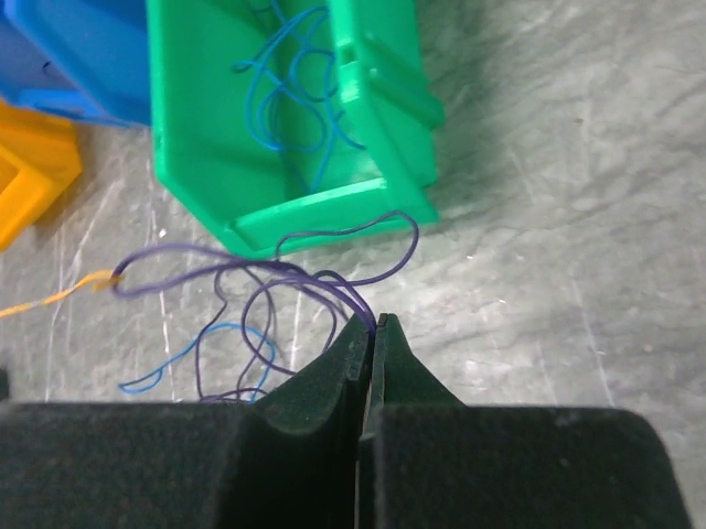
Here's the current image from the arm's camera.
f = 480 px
> Can you tell how far the spot at (82, 398) is from the camera?
(A) 19.6 centimetres
(B) 42.2 centimetres
(C) 90.7 centimetres
B
> How far does the spot at (9, 131) lie from the point of view of this shot?
(A) 22.0 centimetres
(B) 68.3 centimetres
(C) 120.3 centimetres
(D) 38.7 centimetres
D
> Let me know the depth of the spot at (313, 158).
(A) 117.9 centimetres
(B) 28.0 centimetres
(C) 57.5 centimetres
(D) 13.7 centimetres
B
> From the camera, how far is the spot at (109, 45)?
(A) 62.5 centimetres
(B) 42.8 centimetres
(C) 29.3 centimetres
(D) 20.1 centimetres
C
> The spot at (308, 321) is it farther from camera than the spot at (363, 343)?
(A) Yes
(B) No
A
